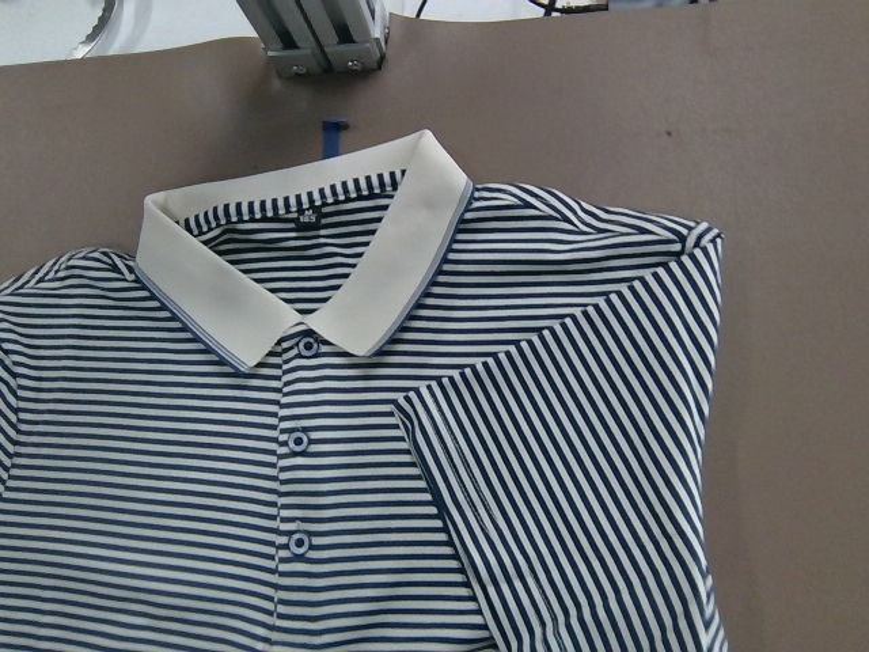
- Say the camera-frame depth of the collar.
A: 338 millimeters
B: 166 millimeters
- A
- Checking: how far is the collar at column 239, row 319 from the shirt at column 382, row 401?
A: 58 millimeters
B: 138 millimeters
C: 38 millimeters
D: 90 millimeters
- D
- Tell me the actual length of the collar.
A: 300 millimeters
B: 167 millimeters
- B
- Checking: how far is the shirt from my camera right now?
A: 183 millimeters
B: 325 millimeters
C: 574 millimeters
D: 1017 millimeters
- B
